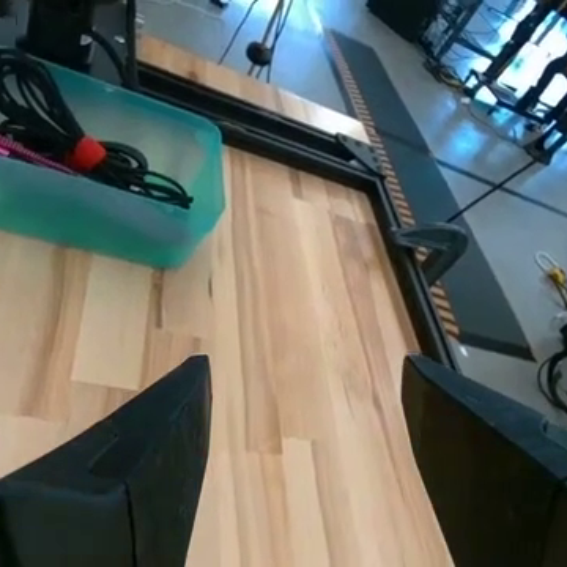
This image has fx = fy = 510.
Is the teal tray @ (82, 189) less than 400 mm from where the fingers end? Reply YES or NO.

YES

